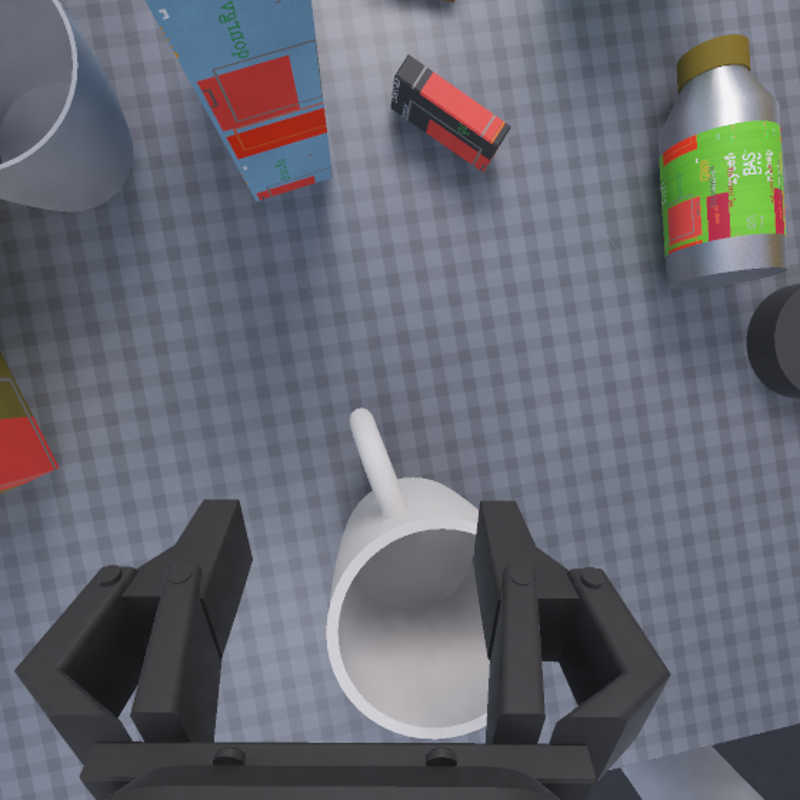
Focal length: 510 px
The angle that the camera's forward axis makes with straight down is 5 degrees.
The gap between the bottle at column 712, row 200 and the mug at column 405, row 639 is 5.8 inches.
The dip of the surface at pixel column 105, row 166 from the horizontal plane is 80 degrees.
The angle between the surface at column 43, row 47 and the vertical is 11 degrees.
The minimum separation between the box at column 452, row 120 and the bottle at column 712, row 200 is 3.1 inches.
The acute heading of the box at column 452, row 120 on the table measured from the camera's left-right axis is 32 degrees.
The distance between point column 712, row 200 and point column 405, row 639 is 9.6 inches.
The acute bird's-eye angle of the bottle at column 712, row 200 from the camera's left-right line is 85 degrees.
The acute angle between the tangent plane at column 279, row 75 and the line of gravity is 0 degrees.
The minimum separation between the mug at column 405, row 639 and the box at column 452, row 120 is 5.4 inches.
